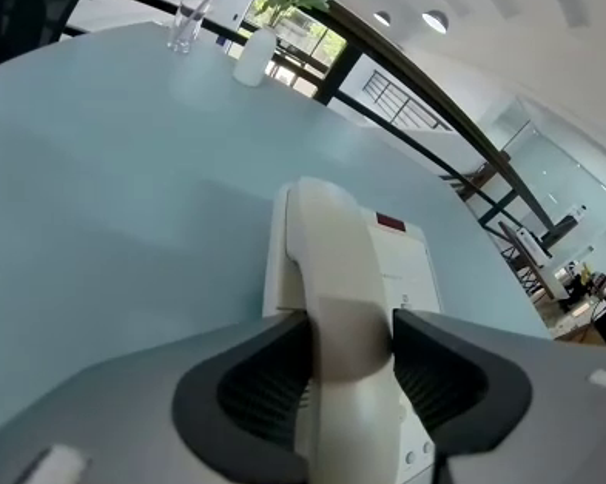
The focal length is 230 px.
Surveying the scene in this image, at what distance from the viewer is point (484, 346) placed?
0.054 m

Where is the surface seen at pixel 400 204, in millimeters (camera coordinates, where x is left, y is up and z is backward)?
(-192, 72, -431)

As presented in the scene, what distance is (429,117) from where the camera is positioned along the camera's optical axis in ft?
12.829

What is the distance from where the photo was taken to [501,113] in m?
2.786

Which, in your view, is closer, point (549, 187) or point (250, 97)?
point (250, 97)

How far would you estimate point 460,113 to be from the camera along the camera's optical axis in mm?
697

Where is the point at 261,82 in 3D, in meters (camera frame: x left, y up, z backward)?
(0.111, 0.364, -0.466)

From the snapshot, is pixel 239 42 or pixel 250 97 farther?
pixel 239 42

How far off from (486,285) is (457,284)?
0.144 m

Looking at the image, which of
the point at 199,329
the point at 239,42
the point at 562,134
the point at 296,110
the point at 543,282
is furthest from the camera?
the point at 562,134

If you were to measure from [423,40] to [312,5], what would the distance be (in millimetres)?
6661

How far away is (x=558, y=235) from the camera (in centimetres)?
171.3

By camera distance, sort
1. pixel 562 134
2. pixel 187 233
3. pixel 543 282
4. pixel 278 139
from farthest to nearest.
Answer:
pixel 562 134 → pixel 543 282 → pixel 278 139 → pixel 187 233

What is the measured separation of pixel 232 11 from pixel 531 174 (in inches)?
306.32

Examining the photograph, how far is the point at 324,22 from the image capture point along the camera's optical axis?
1.576 feet

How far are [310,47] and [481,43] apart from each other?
4128 mm

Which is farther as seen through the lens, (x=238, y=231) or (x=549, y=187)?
(x=549, y=187)

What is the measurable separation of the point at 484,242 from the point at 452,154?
244.3cm

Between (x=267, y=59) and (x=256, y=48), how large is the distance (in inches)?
1.22

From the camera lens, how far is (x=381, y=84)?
4.944 metres

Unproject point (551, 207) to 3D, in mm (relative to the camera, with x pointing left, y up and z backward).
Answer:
(-4215, 395, -2606)

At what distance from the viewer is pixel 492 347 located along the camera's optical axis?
0.171 ft

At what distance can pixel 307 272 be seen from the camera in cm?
10.7
